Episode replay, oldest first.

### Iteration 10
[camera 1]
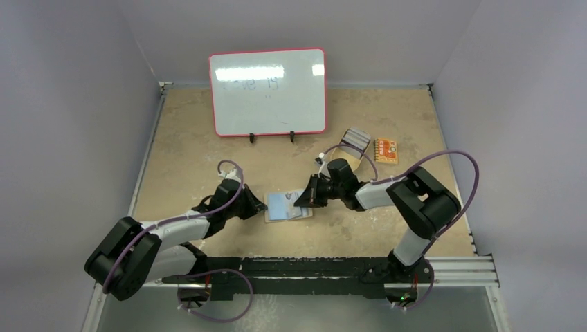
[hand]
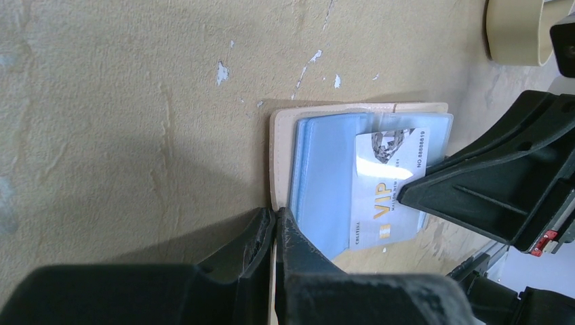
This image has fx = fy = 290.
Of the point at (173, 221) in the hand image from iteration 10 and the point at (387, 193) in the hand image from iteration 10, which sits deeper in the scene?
the point at (387, 193) in the hand image from iteration 10

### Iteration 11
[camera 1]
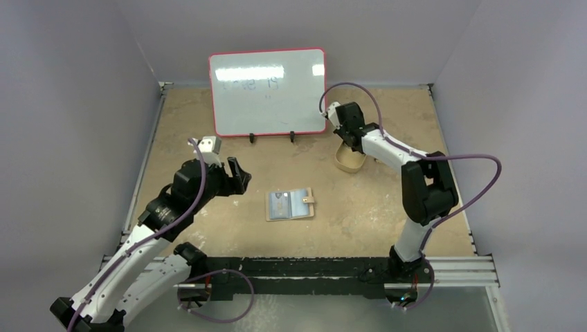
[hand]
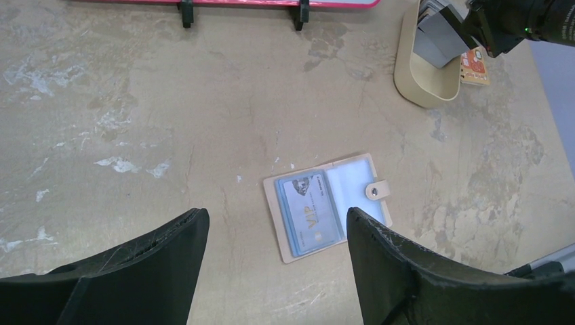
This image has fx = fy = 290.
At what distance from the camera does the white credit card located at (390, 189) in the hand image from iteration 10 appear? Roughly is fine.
196 mm
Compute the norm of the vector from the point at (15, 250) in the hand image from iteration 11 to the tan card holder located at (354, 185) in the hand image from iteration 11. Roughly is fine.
355 mm
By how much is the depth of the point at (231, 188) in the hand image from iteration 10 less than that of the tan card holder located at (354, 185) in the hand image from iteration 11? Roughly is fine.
244 mm
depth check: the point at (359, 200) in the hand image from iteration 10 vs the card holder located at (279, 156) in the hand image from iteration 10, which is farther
the point at (359, 200) in the hand image from iteration 10
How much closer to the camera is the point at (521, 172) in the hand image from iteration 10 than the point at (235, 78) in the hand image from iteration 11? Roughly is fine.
182 mm
